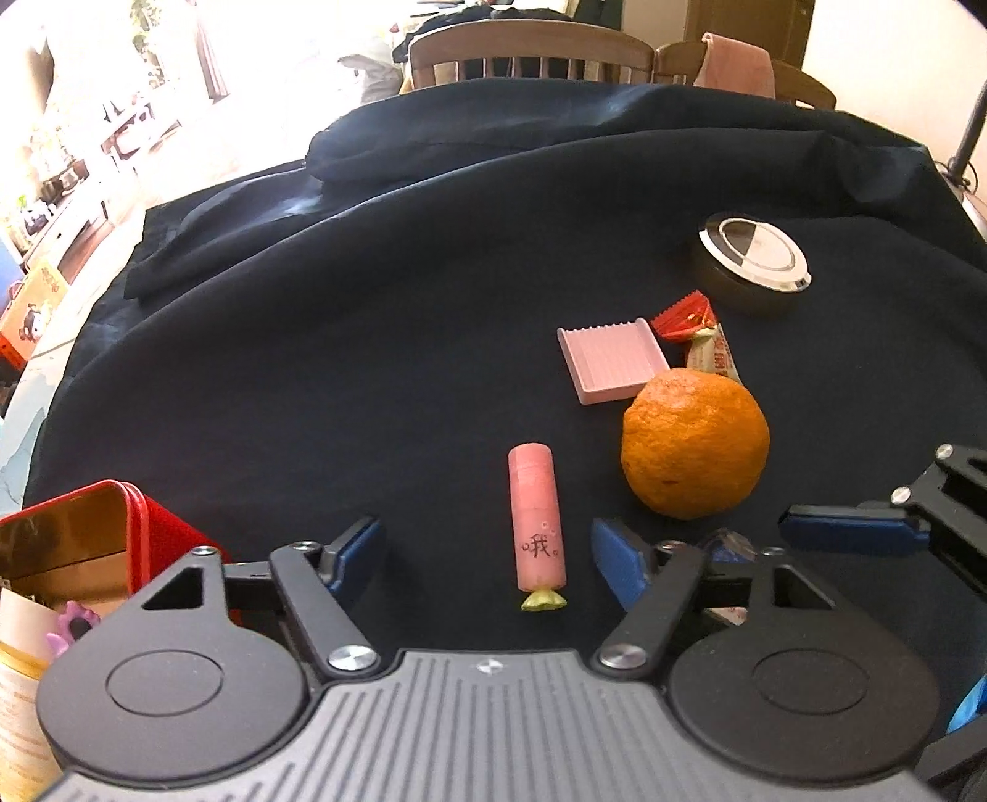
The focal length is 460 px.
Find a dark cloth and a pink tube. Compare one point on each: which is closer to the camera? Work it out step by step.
Dark cloth: at (337, 343), depth: about 20.7 cm
Pink tube: at (540, 555), depth: about 14.6 cm
Comparison: 14.6 < 20.7
Closer to the camera: pink tube
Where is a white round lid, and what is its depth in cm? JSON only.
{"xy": [752, 248], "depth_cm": 22.0}
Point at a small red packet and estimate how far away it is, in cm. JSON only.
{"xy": [690, 321], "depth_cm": 19.3}
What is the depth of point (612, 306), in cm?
21.8
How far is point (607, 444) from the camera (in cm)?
18.2
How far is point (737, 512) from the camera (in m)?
0.161
